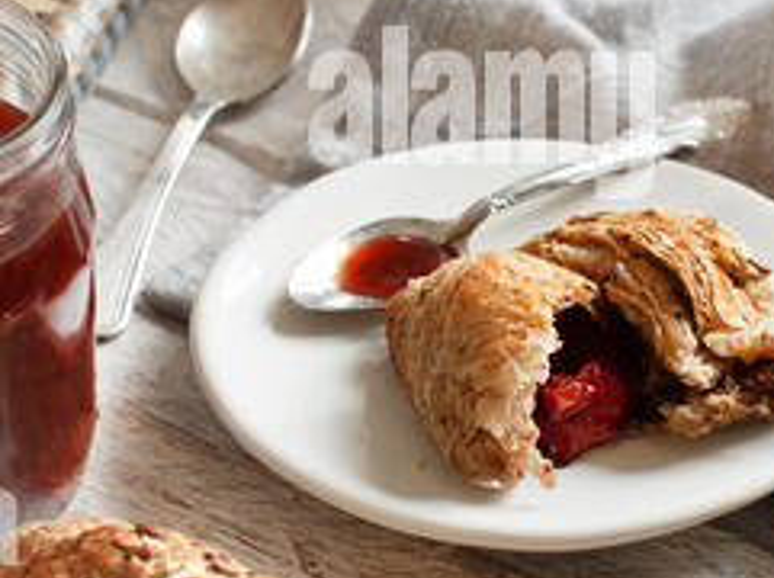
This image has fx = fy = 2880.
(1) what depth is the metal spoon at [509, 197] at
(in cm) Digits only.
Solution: 70.8
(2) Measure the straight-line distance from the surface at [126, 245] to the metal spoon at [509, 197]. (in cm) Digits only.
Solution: 9.6
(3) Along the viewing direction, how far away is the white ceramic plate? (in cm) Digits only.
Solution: 65.7
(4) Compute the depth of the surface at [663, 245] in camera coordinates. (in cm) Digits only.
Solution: 65.9
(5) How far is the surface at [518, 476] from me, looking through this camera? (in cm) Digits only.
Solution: 63.5
